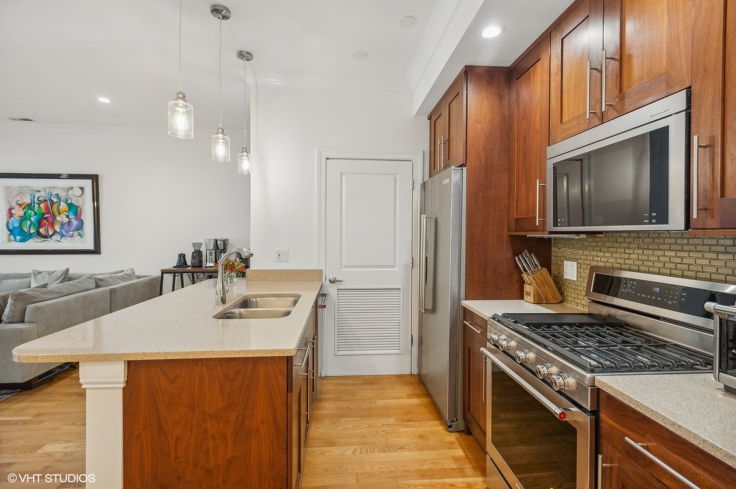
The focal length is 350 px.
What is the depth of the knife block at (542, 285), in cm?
227.3
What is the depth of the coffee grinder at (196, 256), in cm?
477.0
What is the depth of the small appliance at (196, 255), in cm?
477.0
